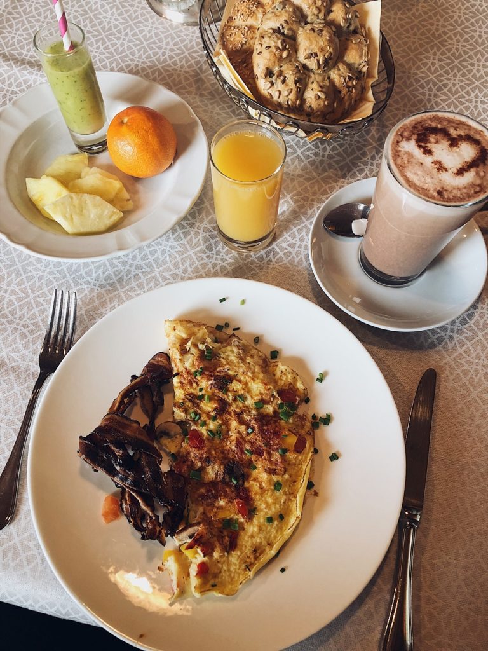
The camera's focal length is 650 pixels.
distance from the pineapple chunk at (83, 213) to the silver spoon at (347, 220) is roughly 218 millimeters
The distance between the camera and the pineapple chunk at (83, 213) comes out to 531 millimeters.
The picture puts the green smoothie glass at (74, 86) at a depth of 550 millimeters.
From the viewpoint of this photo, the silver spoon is 539 millimeters away.
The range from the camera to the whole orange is 539 millimeters.
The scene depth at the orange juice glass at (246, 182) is 485 millimeters.
